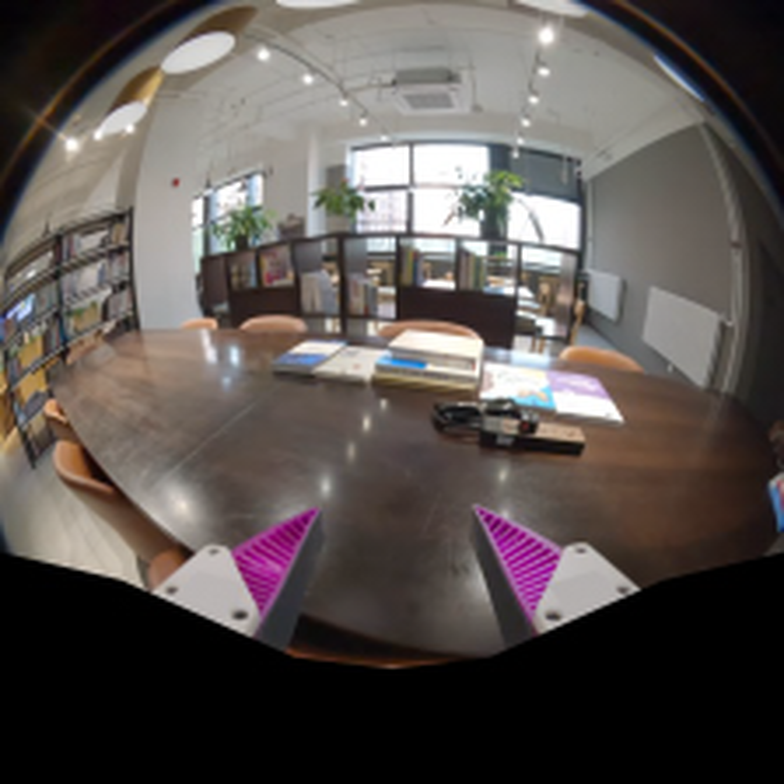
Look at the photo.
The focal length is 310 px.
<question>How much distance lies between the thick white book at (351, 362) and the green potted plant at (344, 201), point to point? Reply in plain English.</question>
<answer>The thick white book at (351, 362) and the green potted plant at (344, 201) sit about 176 cm from each other.</answer>
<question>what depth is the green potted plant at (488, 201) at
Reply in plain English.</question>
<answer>The green potted plant at (488, 201) sits 158 cm from the camera.</answer>
